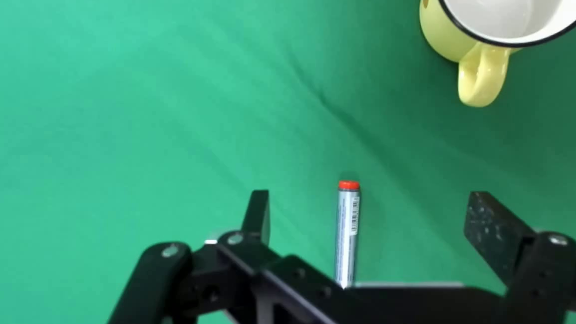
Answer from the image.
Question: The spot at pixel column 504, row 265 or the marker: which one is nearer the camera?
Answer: the spot at pixel column 504, row 265

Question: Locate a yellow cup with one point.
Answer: column 441, row 34

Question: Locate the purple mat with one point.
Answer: not visible

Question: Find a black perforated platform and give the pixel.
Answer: not in this picture

